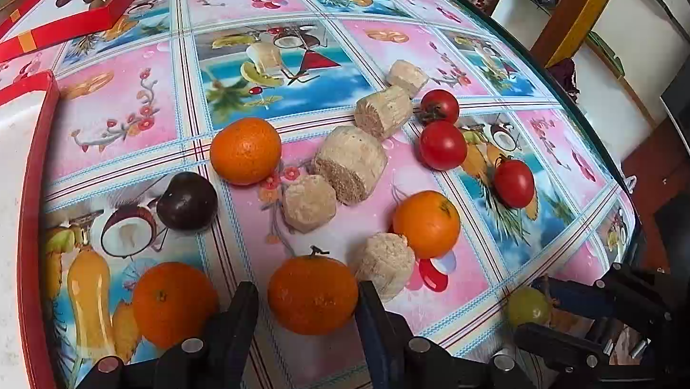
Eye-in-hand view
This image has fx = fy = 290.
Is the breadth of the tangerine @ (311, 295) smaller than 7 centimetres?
yes
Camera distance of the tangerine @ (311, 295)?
9.9 centimetres
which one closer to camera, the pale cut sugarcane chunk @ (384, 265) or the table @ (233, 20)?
the pale cut sugarcane chunk
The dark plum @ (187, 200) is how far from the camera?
12.1 centimetres
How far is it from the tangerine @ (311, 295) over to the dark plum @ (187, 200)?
6.8 centimetres
